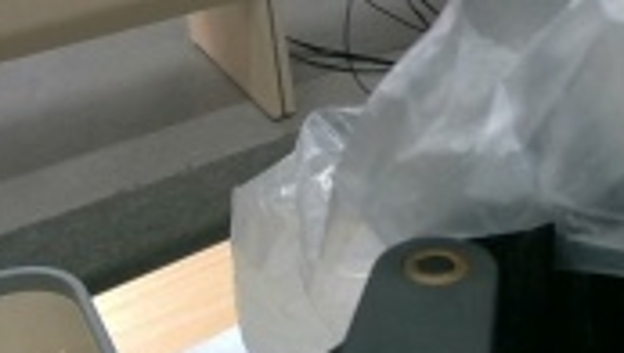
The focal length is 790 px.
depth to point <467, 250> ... 3.0 in.
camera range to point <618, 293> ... 3.0 in.
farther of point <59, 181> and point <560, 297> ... Point <59, 181>.
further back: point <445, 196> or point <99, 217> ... Point <99, 217>.
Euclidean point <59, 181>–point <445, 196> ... 73.4 in.
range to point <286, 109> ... 77.6 in.
